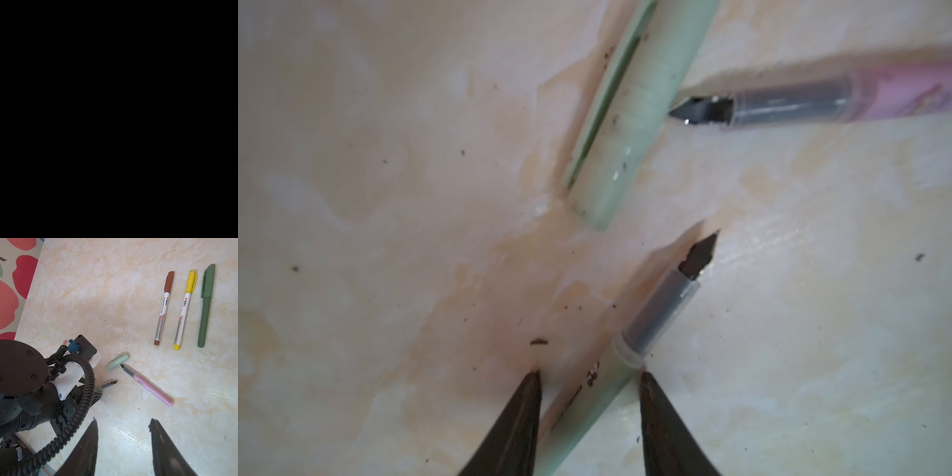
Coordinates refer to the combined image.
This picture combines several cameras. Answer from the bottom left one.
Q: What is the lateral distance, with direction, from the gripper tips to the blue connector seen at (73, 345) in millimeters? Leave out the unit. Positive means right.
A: -76
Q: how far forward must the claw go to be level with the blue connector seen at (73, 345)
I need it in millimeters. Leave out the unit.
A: 129
